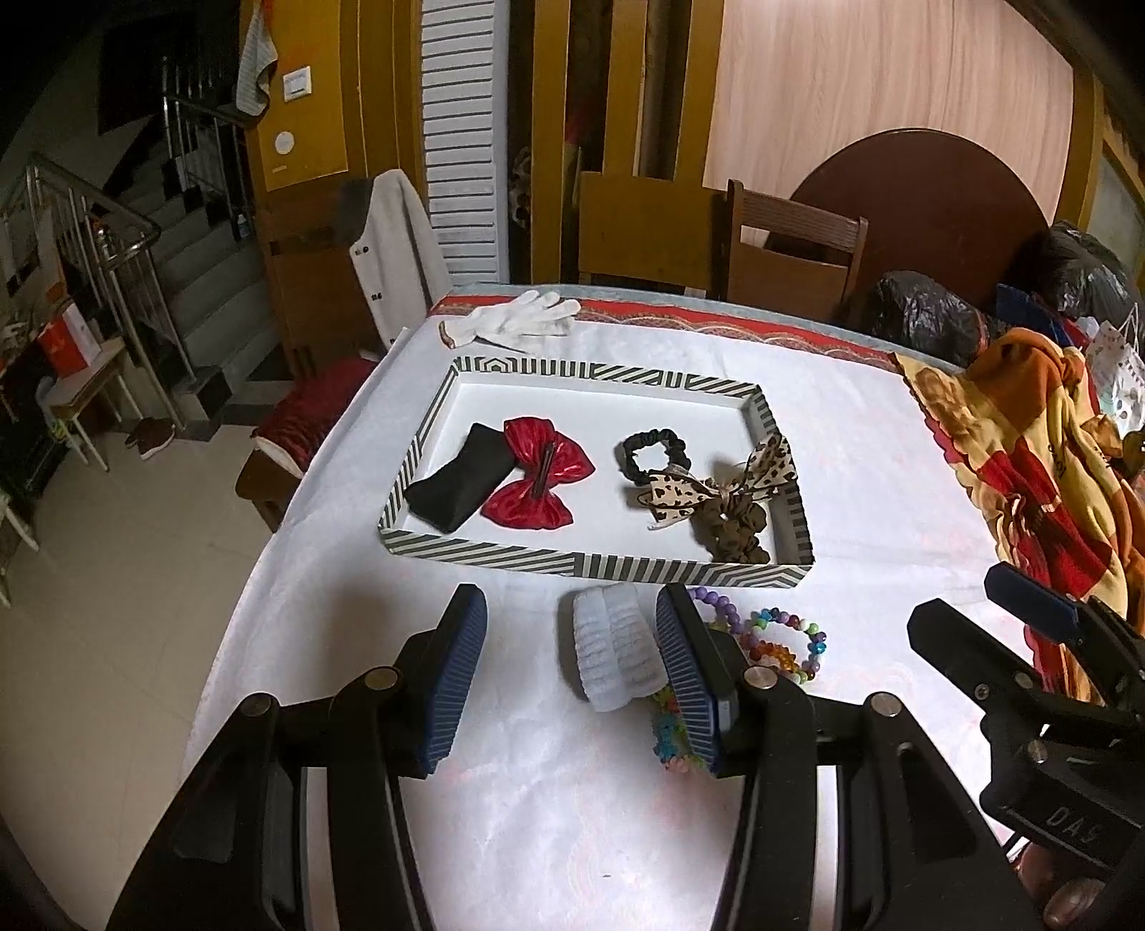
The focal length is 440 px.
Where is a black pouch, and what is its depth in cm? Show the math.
Position in the image: (451, 495)
Endpoints: (448, 463), (484, 501)
Size in the image = √((484 - 448)² + (501 - 463)²) = 52 px
True size ≈ 4.3 cm
Distance from the camera = focal length · true size / size in the image = 440 · 4.3 / 52 = 36.4 cm
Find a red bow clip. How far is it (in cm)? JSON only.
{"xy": [550, 460], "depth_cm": 36.7}
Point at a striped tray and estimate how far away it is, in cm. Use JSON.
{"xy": [788, 521], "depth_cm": 34.3}
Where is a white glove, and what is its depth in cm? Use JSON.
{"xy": [534, 315], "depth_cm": 57.4}
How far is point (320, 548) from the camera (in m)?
0.326
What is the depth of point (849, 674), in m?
0.268
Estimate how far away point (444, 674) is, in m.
0.081
